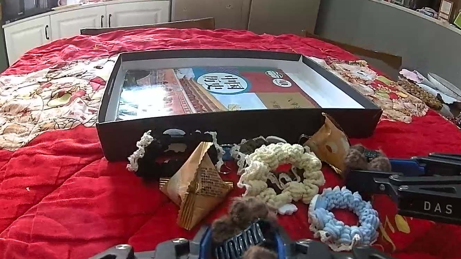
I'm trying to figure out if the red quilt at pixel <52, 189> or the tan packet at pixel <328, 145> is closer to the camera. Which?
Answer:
red quilt
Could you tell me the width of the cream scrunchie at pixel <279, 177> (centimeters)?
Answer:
6.3
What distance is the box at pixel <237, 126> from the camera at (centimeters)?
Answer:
23.9
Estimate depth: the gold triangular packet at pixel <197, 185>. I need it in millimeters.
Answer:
171
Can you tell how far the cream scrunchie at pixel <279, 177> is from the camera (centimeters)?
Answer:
21.0
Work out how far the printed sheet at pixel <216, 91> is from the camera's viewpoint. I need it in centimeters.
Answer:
33.8
